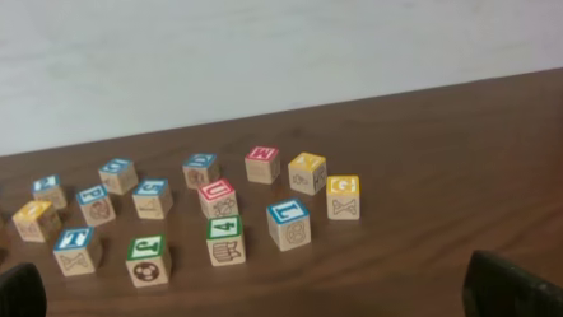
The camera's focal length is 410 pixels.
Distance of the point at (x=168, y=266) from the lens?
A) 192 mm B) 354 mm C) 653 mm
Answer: B
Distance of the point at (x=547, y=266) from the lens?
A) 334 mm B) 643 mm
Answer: A
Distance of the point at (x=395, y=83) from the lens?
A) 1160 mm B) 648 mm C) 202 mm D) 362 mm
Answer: B
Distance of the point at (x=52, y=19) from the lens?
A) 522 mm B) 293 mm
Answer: A
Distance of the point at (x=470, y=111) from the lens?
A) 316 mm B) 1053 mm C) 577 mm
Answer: C
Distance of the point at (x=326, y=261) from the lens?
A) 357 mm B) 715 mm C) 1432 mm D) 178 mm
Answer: A
